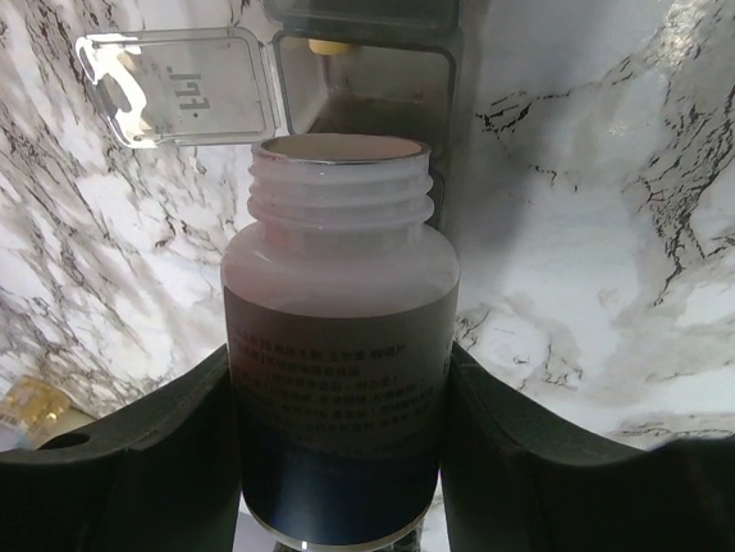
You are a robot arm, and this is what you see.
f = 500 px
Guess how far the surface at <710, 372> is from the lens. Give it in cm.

17 centimetres.

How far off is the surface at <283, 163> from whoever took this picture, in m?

0.09 metres.

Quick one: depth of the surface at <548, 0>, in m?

0.10 metres.

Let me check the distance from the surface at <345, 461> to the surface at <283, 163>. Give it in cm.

6 centimetres.

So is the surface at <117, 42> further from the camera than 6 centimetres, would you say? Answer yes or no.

Yes.

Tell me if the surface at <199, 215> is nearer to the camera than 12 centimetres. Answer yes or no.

No.

